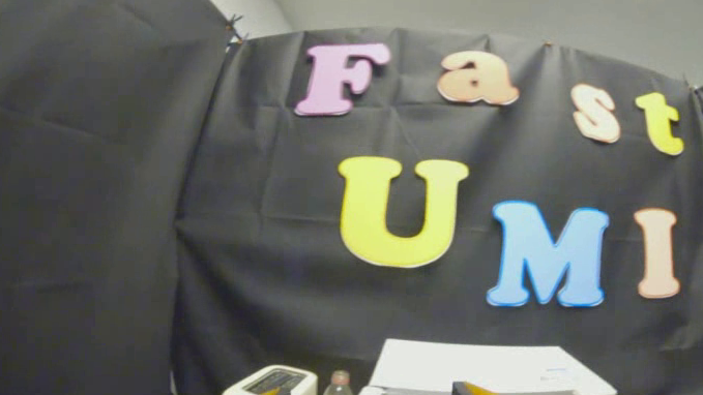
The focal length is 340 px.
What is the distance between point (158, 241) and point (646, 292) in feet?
4.820

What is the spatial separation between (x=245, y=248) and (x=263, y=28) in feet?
7.043

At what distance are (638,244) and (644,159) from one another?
13.18 inches

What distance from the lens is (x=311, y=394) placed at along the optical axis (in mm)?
584

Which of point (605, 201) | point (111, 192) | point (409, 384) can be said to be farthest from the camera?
point (605, 201)

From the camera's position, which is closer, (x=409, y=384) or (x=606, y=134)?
(x=409, y=384)

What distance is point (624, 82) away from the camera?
0.867 meters

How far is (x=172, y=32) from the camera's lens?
2.775ft

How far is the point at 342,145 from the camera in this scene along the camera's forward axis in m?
0.977

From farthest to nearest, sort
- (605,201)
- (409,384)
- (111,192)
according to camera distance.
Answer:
(605,201) → (111,192) → (409,384)

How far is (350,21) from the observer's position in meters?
2.469

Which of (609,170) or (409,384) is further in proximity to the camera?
(609,170)

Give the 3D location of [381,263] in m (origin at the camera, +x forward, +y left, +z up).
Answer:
(0.840, -0.078, -0.193)

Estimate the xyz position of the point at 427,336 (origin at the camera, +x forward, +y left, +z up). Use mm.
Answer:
(775, -197, -408)

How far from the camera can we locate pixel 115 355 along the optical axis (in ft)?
1.993

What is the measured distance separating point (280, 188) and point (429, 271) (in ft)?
1.628

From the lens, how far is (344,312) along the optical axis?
0.815 metres

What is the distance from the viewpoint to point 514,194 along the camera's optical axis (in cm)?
85.0

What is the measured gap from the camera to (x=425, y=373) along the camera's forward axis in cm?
48.4

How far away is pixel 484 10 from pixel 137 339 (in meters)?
2.873

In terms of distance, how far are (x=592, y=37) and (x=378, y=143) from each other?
7.384ft

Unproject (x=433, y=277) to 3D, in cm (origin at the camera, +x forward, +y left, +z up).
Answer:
(81.7, -21.3, -23.4)

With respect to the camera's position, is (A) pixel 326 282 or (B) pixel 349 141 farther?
(B) pixel 349 141
